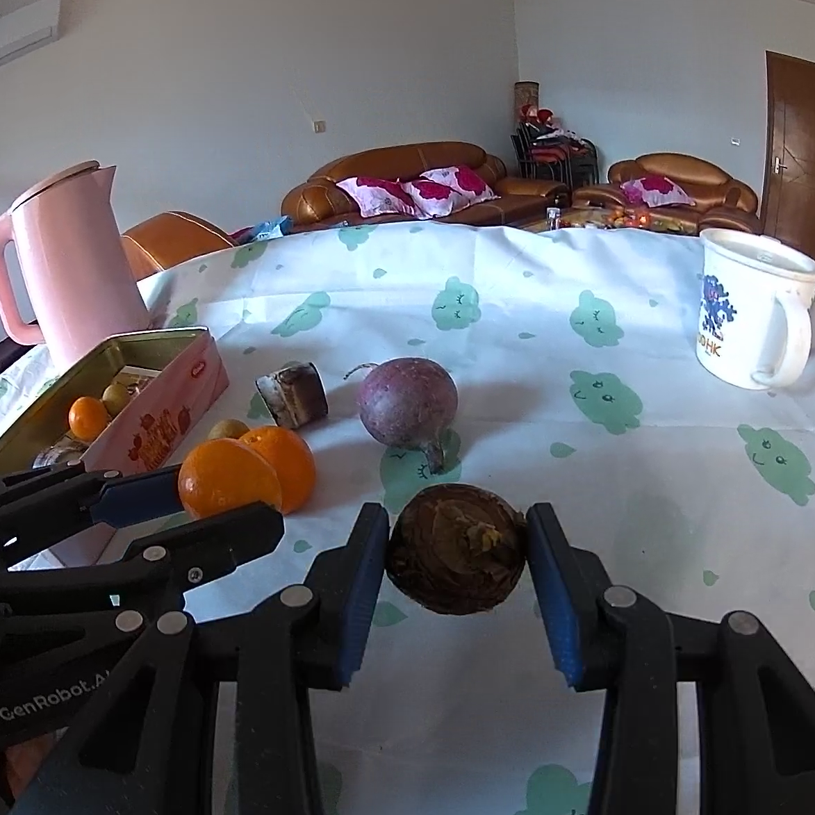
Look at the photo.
Not the length, the width: how wide is the dark brown fruit located at (458, 539) (centimetres)? About 3.7 centimeters.
Which is farther away in this picture, the dark brown fruit located at (458, 539) or the small orange fruit located at (284, 448)? The small orange fruit.
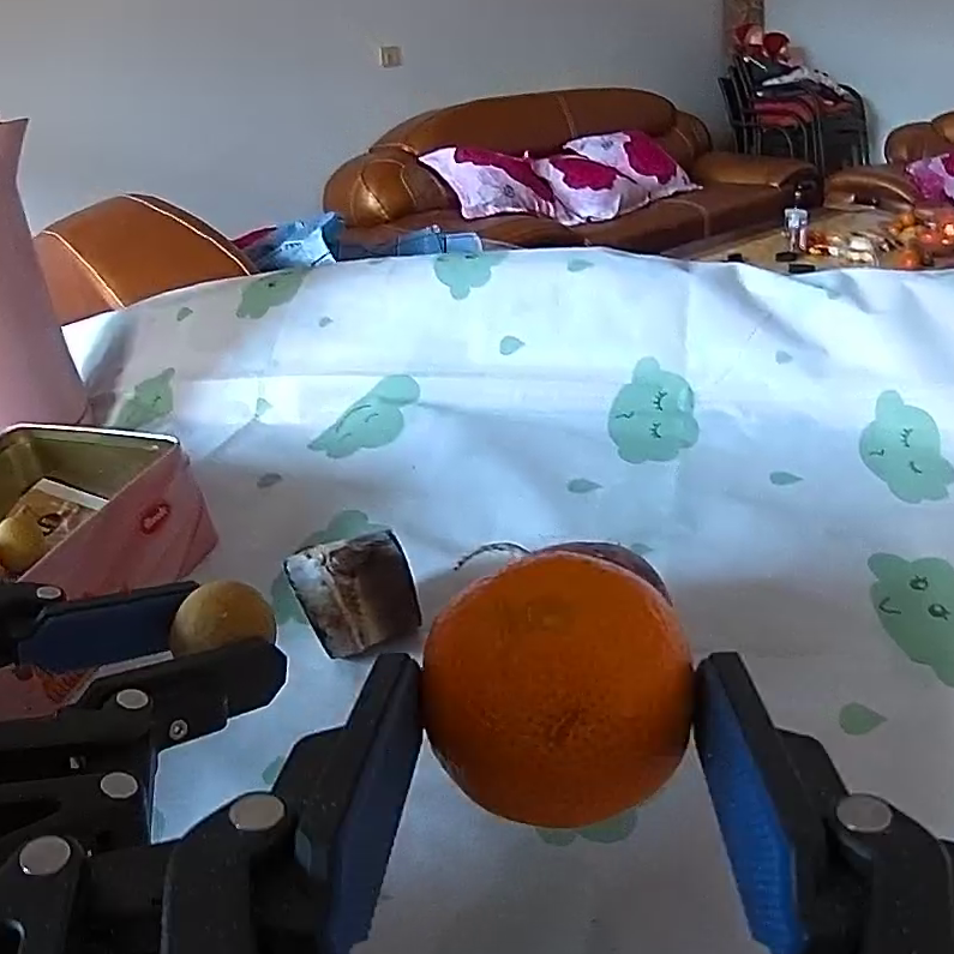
Not the length, the width: how wide is the large orange (centimetres)? About 4.2 centimeters.
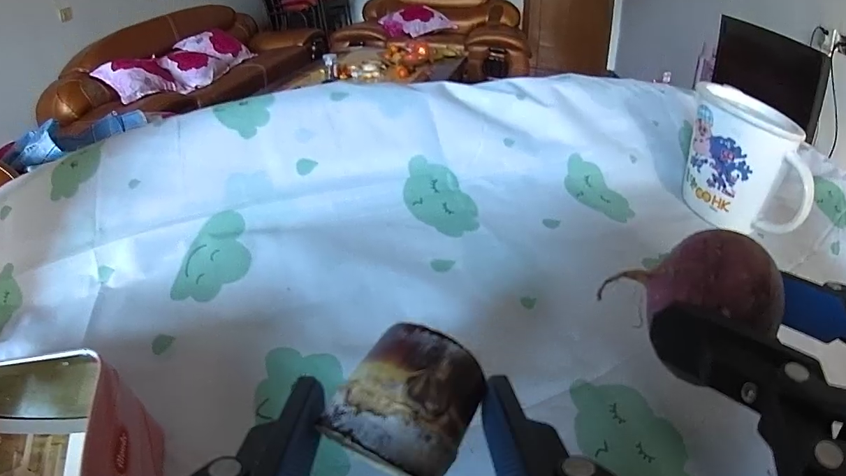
Not the length, the width: how wide is the metal tin located at (404, 408) (centimetres)? About 3.1 centimeters.
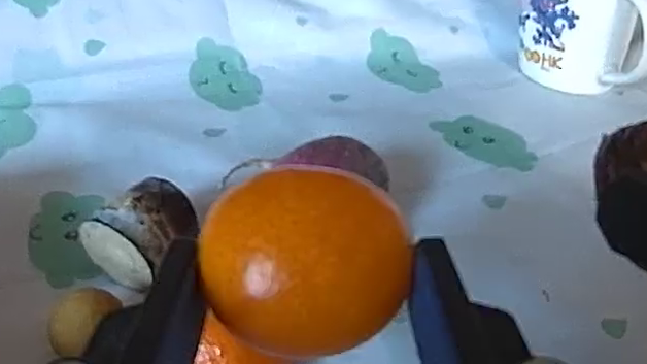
Not the length, the width: how wide is the small orange located at (304, 251) (centimetres)? About 3.8 centimeters.
